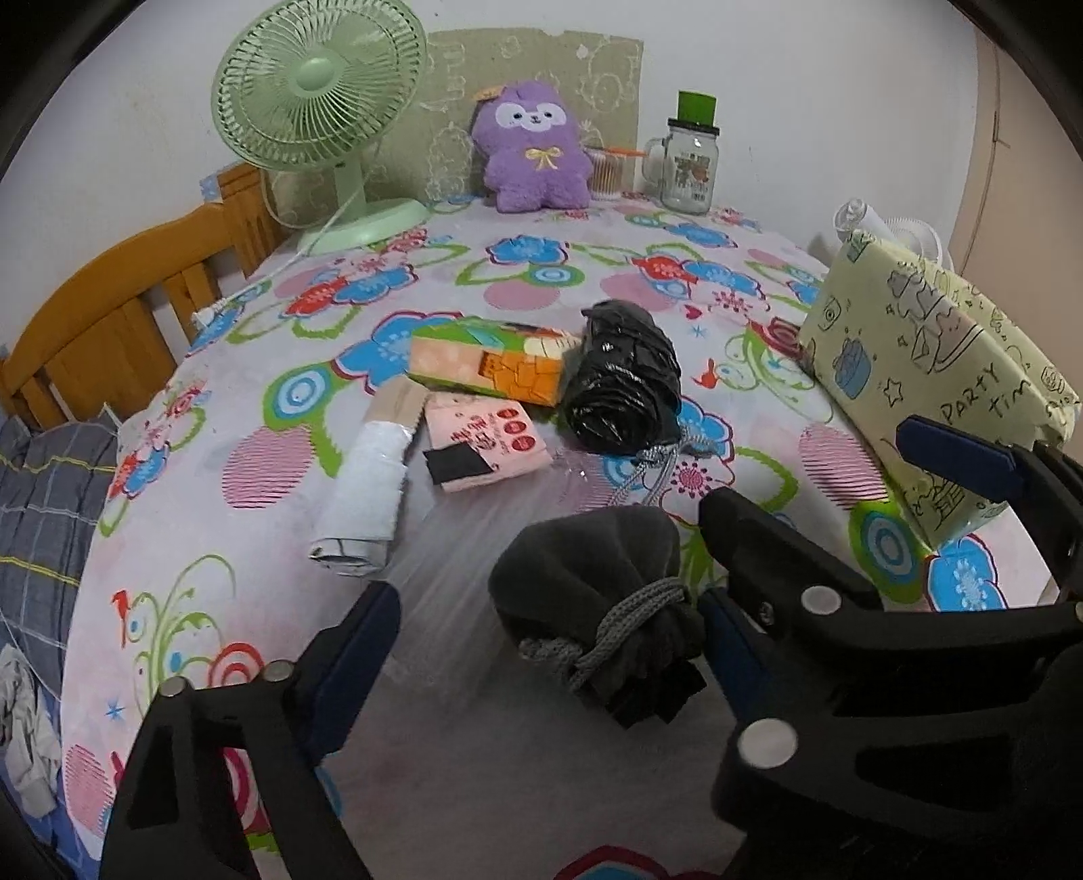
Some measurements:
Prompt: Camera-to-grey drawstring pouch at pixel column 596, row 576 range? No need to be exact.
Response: 0.10 m, roughly.

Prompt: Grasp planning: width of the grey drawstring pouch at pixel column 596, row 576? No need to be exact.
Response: Somewhere near 0.05 m.

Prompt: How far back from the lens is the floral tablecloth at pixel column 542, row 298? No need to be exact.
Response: 0.27 m from the camera.

